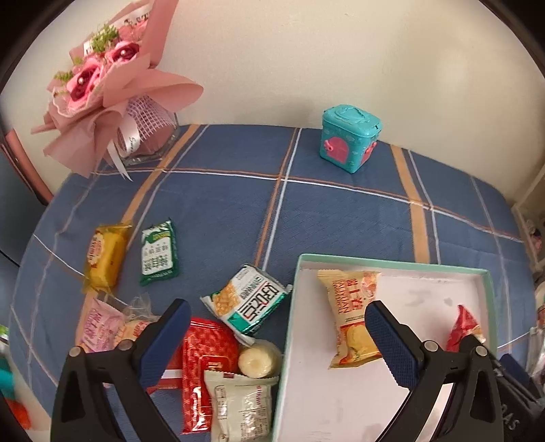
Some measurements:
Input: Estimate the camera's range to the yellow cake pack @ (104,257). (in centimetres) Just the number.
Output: 19.2
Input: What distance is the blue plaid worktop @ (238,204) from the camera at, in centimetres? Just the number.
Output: 27.1
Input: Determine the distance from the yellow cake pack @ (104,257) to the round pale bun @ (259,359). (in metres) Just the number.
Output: 0.214
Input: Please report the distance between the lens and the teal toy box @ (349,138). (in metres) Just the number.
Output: 0.255
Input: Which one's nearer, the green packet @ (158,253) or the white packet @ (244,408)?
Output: white packet
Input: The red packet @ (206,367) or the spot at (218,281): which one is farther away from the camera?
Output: spot at (218,281)
